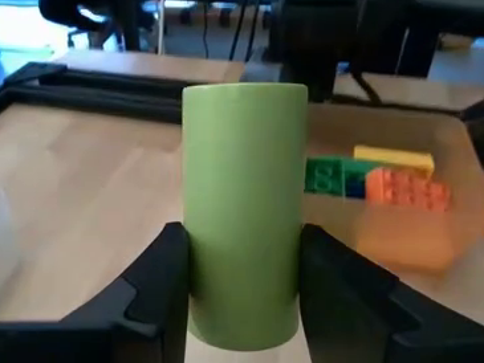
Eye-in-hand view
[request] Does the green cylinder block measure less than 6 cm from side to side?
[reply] Yep.
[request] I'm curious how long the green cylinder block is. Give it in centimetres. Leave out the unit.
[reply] 6.1
